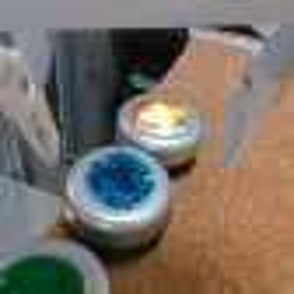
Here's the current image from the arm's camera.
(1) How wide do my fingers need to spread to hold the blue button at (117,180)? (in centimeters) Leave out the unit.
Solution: 3.9
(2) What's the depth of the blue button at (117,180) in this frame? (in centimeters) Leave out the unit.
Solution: 22.5
